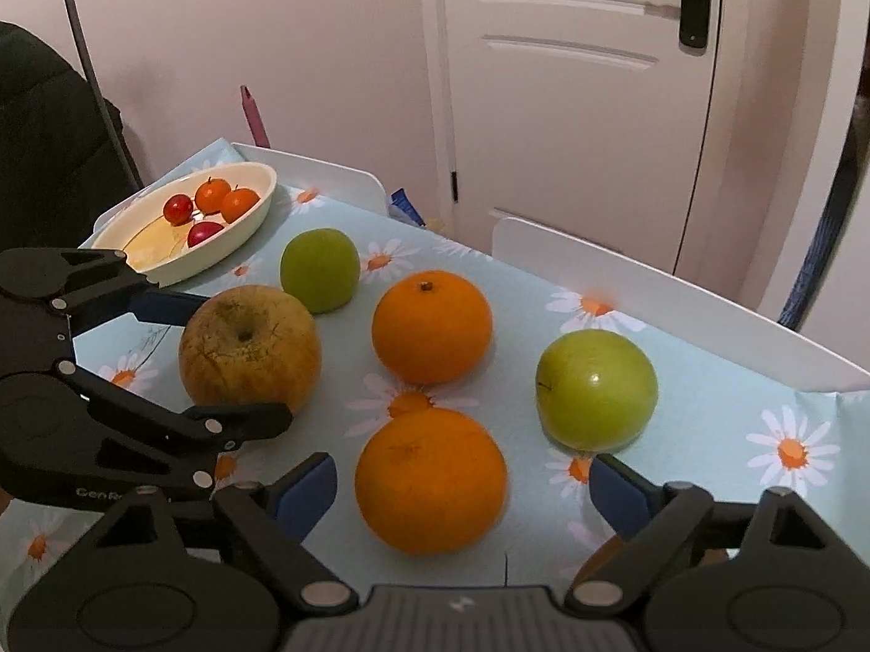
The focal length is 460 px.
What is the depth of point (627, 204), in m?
1.124
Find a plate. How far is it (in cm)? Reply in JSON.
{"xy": [156, 247], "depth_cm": 36.6}
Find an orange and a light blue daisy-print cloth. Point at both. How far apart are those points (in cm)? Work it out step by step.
Orange: pixel (431, 474), depth ≈ 15.6 cm
Light blue daisy-print cloth: pixel (728, 429), depth ≈ 20.3 cm
Gap across the image ≈ 14.5 cm
Depth gap = 20.3 − 15.6 = 4.7 cm
Distance = √(gap across the image² + depth gap²) = √(14.5² + 4.7²) = 15.2 cm
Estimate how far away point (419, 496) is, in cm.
15.3
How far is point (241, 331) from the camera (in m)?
0.195
